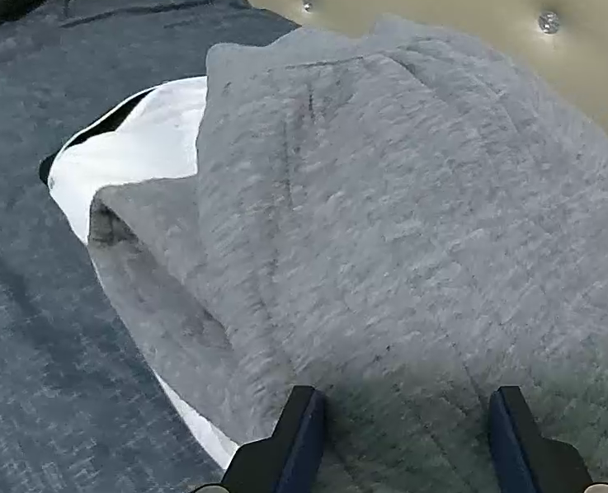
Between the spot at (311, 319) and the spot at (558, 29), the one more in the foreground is the spot at (311, 319).
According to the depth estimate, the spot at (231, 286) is 5.8 inches from the camera.
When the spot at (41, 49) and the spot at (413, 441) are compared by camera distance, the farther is the spot at (41, 49).
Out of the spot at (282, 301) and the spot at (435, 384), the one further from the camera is the spot at (282, 301).
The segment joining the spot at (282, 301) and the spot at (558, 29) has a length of 14.4 inches.
